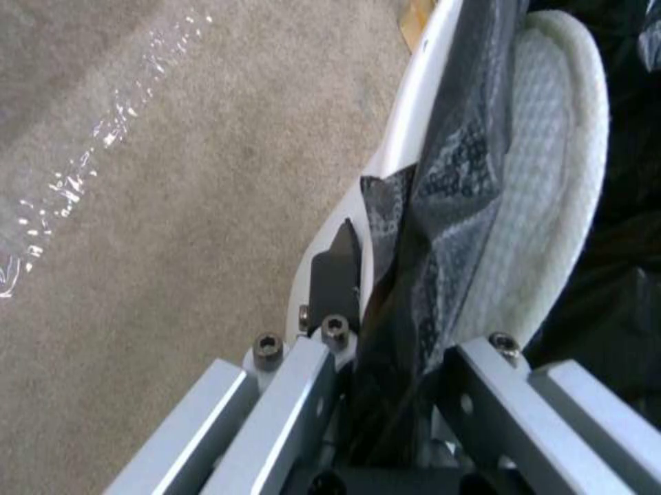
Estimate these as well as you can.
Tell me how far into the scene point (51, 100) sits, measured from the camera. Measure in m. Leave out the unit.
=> 0.339
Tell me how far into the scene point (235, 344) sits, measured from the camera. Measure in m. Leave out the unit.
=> 0.359
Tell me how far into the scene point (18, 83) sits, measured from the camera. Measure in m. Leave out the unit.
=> 0.329
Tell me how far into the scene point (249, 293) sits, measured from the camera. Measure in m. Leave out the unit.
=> 0.381
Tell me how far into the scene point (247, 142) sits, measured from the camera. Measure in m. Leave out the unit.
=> 0.437
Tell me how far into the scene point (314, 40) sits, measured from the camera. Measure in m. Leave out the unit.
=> 0.553
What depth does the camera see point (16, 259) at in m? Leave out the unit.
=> 0.291
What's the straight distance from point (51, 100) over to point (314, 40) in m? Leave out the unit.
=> 0.363
